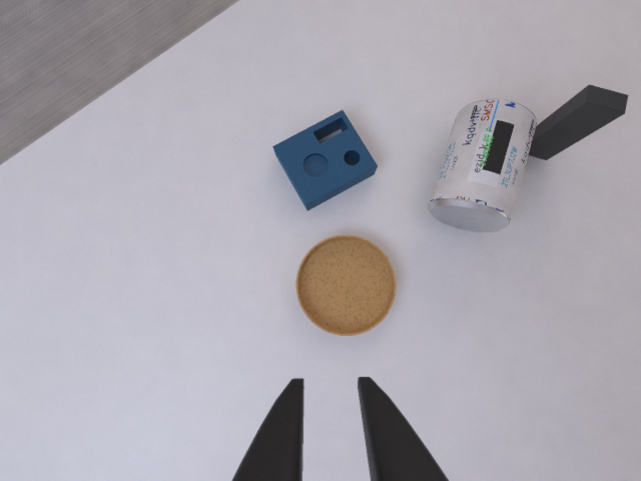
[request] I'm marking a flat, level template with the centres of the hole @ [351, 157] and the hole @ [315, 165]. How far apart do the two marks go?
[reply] Around 3.8 cm
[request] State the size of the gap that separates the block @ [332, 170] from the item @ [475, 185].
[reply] Around 6.0 cm
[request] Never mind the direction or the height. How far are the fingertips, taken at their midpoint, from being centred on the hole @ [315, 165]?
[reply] Around 16.2 cm
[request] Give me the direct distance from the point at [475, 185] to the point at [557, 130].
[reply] Around 11.1 cm
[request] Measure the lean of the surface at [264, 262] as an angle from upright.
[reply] Around 90°
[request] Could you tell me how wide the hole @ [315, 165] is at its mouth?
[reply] Around 2.6 cm
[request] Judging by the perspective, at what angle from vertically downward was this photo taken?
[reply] Around 9°
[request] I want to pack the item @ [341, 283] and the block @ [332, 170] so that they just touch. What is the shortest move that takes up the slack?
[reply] Around 3.9 cm
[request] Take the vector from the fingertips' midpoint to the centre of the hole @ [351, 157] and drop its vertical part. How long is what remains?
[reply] Around 17.2 cm
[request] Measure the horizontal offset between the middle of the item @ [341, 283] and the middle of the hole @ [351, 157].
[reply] Around 13.0 cm
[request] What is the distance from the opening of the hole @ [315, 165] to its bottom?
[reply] Around 0.5 cm
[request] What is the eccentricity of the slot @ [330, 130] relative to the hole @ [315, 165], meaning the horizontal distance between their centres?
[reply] Around 4.1 cm
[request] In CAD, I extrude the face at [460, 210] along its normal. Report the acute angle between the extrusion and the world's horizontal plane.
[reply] Around 1°
